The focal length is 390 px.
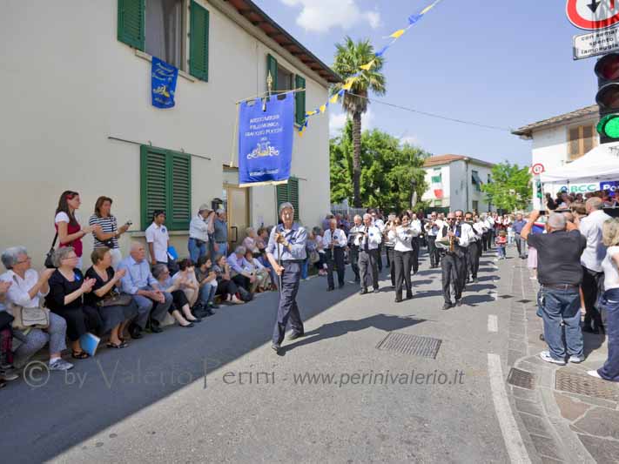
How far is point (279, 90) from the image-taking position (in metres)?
13.0

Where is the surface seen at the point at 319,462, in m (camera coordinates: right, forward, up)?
(0.07, 2.71, -1.59)

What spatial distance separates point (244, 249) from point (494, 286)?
6143 millimetres

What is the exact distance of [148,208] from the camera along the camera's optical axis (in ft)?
27.6

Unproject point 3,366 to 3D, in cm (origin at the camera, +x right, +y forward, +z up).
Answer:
(-325, 426, -143)

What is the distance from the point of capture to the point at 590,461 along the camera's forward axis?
2700 mm

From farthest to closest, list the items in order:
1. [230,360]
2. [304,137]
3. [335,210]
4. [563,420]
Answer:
[335,210] > [304,137] > [230,360] > [563,420]

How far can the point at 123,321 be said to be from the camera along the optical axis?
18.0ft

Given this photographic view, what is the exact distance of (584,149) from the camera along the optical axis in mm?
22635

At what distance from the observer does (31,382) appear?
4226 mm

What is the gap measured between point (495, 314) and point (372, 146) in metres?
26.3

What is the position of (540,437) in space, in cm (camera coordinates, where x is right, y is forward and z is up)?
(181, 303, -161)

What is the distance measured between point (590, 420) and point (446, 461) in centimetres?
151

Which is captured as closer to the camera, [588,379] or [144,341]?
[588,379]

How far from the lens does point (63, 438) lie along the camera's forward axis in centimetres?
313

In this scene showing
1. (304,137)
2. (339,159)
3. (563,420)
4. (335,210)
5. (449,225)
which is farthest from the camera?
(339,159)

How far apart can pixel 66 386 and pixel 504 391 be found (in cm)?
442

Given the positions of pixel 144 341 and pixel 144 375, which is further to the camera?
pixel 144 341

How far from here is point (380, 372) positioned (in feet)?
13.9

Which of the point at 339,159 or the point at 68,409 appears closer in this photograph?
the point at 68,409

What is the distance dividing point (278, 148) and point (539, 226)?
529 centimetres

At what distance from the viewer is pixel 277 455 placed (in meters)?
2.79

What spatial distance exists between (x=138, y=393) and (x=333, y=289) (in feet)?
19.5
